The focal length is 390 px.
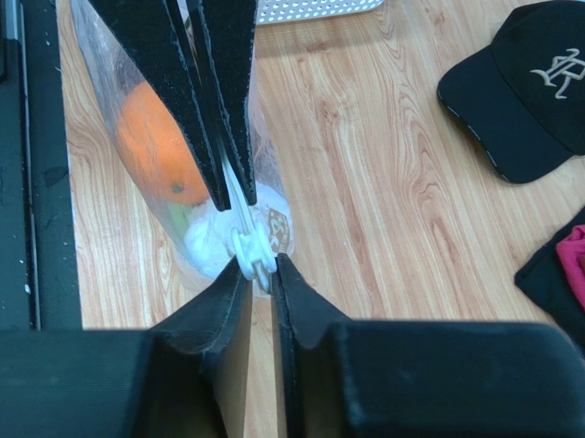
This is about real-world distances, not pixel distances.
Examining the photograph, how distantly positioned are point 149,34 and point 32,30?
415 millimetres

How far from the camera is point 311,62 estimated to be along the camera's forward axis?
0.456 metres

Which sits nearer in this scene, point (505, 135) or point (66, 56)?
point (66, 56)

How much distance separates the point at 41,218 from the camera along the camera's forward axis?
1.147 ft

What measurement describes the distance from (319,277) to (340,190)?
95 mm

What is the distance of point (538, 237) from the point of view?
1.509 feet

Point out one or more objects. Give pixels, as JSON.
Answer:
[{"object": "orange", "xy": [156, 146]}]

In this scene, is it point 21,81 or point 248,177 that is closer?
point 248,177

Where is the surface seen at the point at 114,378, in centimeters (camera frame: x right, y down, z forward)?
(-1.5, 1.3, 3.1)

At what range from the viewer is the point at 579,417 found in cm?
3.1

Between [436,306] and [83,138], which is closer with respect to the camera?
[83,138]

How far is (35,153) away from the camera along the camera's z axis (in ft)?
1.192

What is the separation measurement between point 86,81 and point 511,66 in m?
0.466

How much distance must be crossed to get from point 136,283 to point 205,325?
0.287 meters

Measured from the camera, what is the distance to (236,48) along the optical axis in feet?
0.312

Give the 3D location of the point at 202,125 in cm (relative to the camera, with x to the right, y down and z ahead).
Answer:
(-2.5, -2.6, 10.7)

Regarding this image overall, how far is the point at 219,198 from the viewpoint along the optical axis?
12.4 cm

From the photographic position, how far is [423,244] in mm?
422
